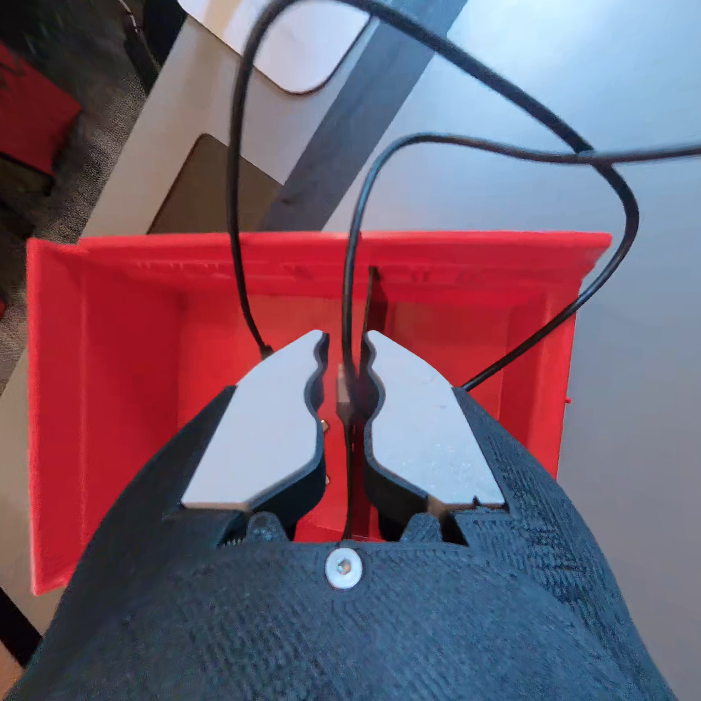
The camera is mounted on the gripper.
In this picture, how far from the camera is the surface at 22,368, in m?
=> 0.314
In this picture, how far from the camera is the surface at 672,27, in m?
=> 0.190
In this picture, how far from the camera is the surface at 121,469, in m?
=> 0.228
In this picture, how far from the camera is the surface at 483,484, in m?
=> 0.067
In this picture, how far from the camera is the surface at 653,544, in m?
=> 0.201
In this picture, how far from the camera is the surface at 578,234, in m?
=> 0.117
